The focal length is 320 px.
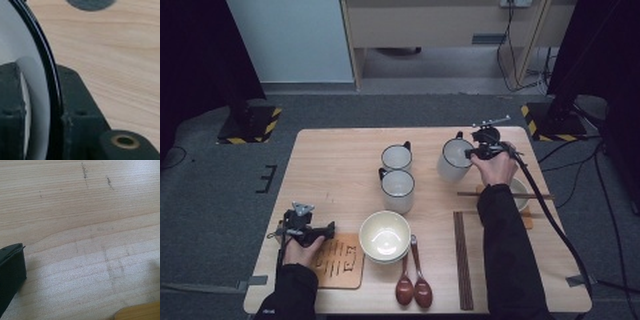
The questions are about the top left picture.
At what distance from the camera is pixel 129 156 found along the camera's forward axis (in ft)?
0.226

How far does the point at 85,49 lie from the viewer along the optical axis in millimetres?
256

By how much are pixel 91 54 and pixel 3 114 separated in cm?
18.7

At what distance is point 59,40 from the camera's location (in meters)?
0.256

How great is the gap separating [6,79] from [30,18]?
1.8 cm

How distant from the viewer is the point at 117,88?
24.9 centimetres

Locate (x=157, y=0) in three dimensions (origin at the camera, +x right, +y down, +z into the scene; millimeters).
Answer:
(61, -65, 282)

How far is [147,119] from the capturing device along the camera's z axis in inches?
9.57

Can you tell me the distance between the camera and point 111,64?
255 mm

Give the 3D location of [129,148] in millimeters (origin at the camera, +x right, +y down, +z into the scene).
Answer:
(10, 14, 71)

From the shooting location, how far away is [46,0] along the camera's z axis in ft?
0.880

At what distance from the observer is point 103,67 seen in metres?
0.253

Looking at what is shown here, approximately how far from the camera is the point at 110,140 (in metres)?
0.074

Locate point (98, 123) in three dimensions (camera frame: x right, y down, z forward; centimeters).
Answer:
(0.4, 1.0, 7.8)
